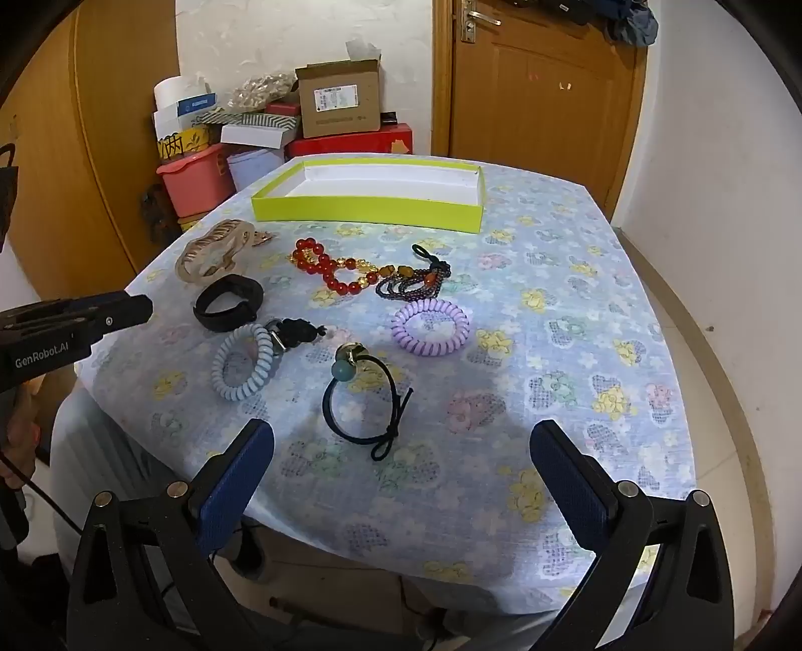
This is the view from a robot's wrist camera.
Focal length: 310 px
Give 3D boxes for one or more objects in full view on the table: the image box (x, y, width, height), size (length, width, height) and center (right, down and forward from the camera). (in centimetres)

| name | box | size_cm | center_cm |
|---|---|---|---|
| light blue coil hair tie | [212, 323, 62, 79] | [5.1, 4.9, 2.0] | [-10.6, 2.4, 18.4] |

